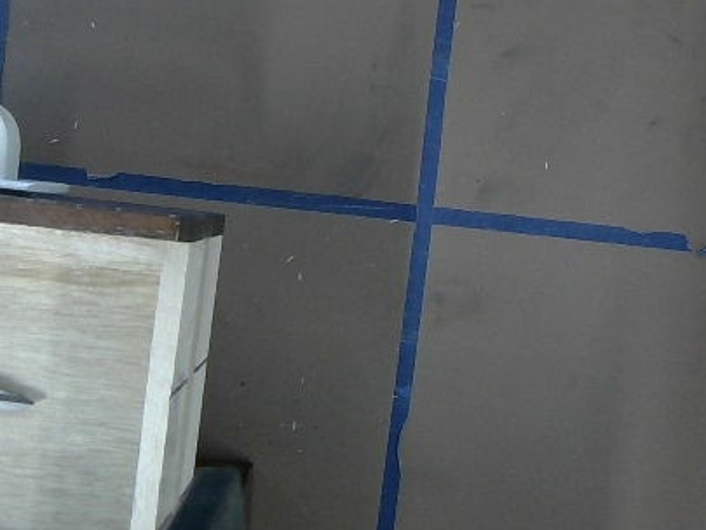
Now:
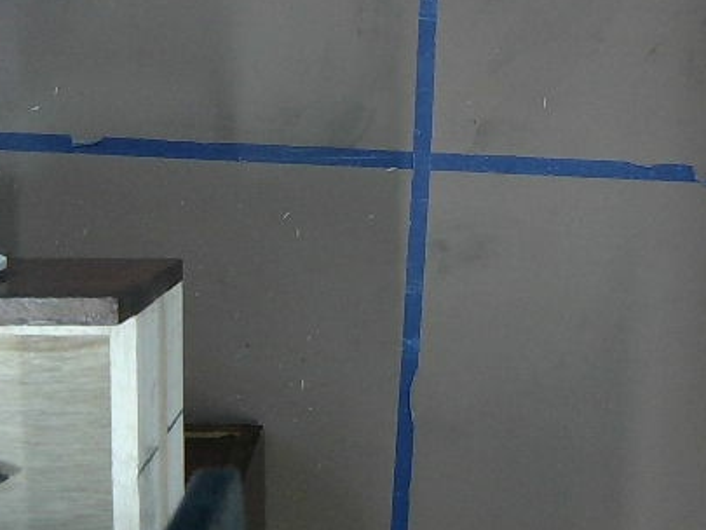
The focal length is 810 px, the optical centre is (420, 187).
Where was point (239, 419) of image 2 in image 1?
[231, 455]
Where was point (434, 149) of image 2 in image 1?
[437, 203]
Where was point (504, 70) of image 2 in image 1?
[509, 132]
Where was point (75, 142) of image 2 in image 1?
[90, 175]
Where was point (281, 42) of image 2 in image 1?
[296, 92]
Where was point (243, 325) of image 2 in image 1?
[239, 364]
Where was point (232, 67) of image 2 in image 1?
[248, 113]
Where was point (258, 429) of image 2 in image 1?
[248, 467]
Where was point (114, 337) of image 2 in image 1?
moved
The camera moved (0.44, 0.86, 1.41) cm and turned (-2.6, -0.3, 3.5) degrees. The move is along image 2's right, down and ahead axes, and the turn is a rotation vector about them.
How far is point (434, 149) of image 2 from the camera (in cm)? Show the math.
In image 1: (437, 203)
Lens distortion: small
Corrected for the turn = (437, 203) rotated by (2.6, 0.3, -3.5) degrees = (441, 165)
Parallax in y = 165 - 149 = 16 px
Pixels from centre = 165 - 187 = -22 px
Depth = (focal length × move down - pixels from centre × move ahead) / parallax = (810 × 0.86 - (-22) × 1.41) / 16 = (696.6 - (-31.02)) / 16 = 727.62 / 16 = 45.5 cm
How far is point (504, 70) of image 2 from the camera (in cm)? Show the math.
In image 1: (509, 132)
Lens distortion: small
Corrected for the turn = (509, 132) rotated by (2.6, 0.3, -3.5) degrees = (509, 89)
Parallax in y = 89 - 70 = 19 px
Pixels from centre = 89 - 187 = -98 px
Depth = (focal length × move down - pixels from centre × move ahead) / parallax = (810 × 0.86 - (-98) × 1.41) / 19 = (696.6 - (-138.18)) / 19 = 834.78 / 19 = 43.9 cm
